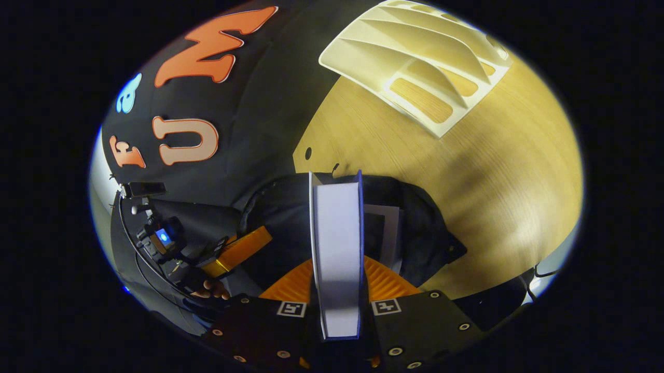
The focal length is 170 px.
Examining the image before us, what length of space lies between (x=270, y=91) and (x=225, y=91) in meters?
0.16

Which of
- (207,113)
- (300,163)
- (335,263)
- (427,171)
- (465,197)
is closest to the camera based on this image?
(335,263)

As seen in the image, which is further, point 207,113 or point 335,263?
point 207,113

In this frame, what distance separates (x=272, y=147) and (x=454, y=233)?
76.8 centimetres

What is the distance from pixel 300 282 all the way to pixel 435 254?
222mm

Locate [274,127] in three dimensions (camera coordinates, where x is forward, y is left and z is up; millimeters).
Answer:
(613, 238, 301)

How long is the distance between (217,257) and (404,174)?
0.34 meters

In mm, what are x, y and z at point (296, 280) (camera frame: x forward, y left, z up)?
(100, 25, -71)

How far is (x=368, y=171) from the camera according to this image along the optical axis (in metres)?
0.39

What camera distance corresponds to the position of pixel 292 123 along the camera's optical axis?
636 mm

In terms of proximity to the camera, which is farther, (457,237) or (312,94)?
(312,94)

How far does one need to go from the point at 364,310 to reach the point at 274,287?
59 millimetres

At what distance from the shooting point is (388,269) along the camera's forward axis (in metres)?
0.11

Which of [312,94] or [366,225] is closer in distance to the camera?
[366,225]

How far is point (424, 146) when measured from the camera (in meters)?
0.26

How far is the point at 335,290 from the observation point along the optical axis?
0.336 ft

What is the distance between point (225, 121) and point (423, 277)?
0.76 metres

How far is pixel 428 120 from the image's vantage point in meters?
0.24

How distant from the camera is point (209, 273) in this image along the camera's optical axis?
14.8cm

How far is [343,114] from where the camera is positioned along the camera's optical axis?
47.4cm

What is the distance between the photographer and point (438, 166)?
241mm

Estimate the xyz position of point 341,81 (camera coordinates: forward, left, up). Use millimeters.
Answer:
(480, -34, 456)

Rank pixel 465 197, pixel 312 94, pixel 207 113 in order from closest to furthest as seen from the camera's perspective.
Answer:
pixel 465 197
pixel 207 113
pixel 312 94
